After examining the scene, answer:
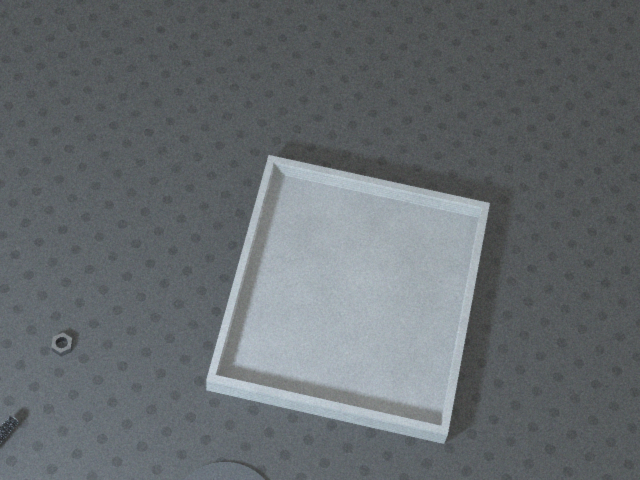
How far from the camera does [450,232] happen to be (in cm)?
126.9

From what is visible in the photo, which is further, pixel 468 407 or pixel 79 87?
pixel 79 87

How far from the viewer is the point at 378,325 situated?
122.0 cm

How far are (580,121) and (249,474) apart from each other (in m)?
0.467

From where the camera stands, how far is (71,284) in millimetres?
1223

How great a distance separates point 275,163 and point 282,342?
16.9 centimetres

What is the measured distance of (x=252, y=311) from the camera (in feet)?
3.998

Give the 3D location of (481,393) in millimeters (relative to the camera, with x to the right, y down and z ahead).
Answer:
(136, 129, 1199)

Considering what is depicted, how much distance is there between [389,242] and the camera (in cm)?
126.0

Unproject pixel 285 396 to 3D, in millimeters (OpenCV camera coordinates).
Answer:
(-28, 128, 1163)

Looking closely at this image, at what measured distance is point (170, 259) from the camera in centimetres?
124.1

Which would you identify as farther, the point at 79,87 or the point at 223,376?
the point at 79,87

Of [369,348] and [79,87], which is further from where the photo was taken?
[79,87]

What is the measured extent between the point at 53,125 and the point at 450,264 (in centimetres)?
38.3

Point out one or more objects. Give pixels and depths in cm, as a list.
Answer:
- nut (59, 339): 119.3 cm

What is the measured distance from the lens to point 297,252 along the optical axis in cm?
124.9

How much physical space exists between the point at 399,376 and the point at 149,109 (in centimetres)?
34.5

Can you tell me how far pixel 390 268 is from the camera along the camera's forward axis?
1.247m
